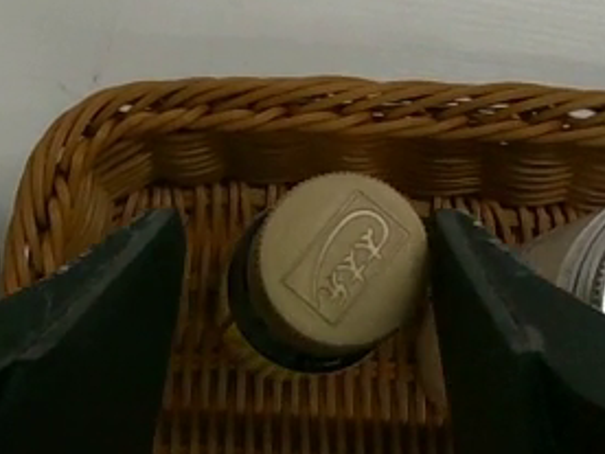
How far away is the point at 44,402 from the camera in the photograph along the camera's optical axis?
0.274ft

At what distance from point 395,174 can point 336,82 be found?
4.6cm

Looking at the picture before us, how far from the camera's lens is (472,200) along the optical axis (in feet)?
0.964

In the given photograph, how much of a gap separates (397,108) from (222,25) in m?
0.094

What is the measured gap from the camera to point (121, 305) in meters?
0.110

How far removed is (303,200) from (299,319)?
0.060 ft

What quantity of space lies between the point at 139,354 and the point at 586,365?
6.3 cm

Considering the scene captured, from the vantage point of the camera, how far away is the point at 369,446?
279 mm

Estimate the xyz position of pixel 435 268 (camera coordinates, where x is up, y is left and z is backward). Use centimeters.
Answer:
(-0.6, -2.1, -13.3)

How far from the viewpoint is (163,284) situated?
0.136 meters

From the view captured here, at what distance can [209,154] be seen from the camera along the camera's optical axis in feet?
0.858

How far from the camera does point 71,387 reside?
0.091 m

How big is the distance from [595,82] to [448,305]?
22.7cm

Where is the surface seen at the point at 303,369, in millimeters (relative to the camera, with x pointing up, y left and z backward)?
(-29, 0, -178)

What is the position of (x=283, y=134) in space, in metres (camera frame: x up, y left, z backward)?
(0.027, 0.005, -0.247)

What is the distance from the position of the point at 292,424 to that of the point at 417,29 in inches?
5.86

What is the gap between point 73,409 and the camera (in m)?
0.092

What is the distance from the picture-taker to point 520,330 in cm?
9.0
